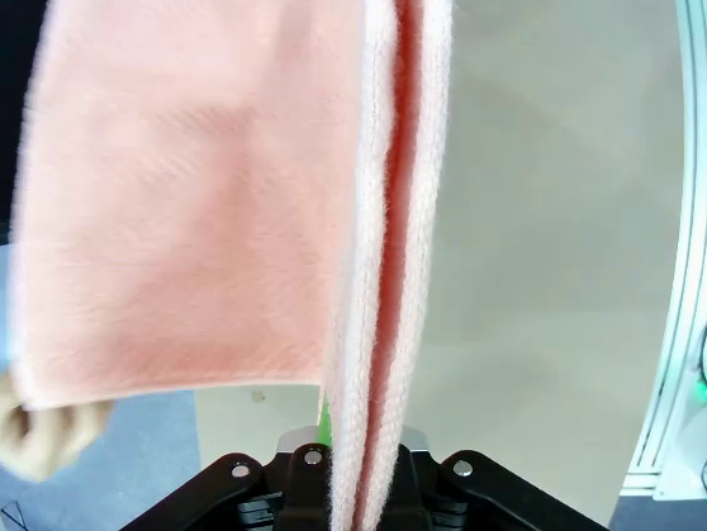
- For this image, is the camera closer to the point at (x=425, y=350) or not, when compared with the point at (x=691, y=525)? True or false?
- True
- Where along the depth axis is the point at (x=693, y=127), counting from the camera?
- 0.517 meters
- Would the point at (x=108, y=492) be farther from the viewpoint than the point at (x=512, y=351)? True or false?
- True
